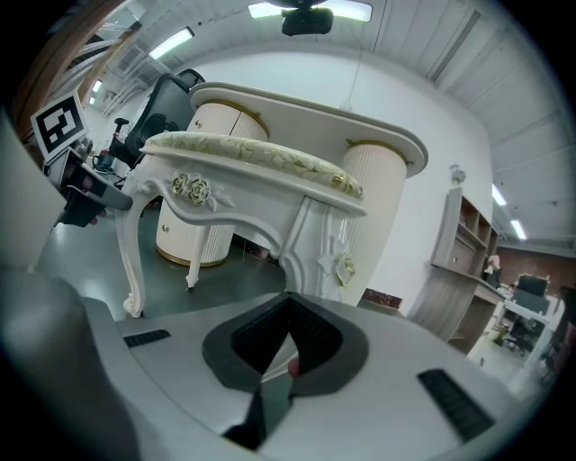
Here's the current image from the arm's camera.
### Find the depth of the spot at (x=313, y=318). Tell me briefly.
Along the camera's viewing axis, the spot at (x=313, y=318) is 7.5cm out.

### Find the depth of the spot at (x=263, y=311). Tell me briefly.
Along the camera's viewing axis, the spot at (x=263, y=311) is 7.7cm out.

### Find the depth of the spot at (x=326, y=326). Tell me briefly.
Along the camera's viewing axis, the spot at (x=326, y=326) is 6.6cm out.

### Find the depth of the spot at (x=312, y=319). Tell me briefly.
Along the camera's viewing axis, the spot at (x=312, y=319) is 7.6cm out.

